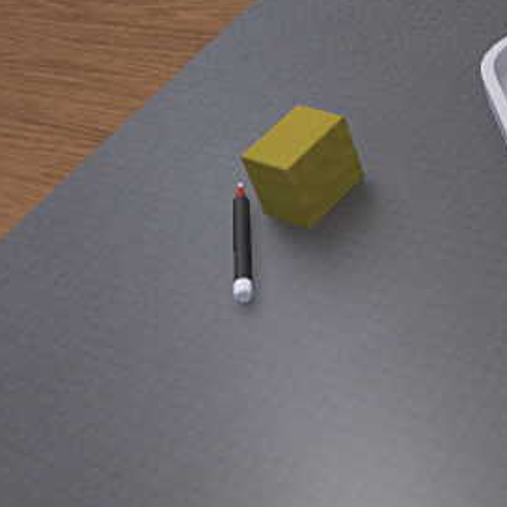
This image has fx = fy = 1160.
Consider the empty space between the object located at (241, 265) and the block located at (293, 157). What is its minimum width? 8 millimeters
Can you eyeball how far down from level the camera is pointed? 37 deg
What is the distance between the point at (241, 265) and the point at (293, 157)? 67 millimeters
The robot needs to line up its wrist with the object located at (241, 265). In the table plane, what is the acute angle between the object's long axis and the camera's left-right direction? 88 deg
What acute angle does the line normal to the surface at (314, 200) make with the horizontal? 0 deg
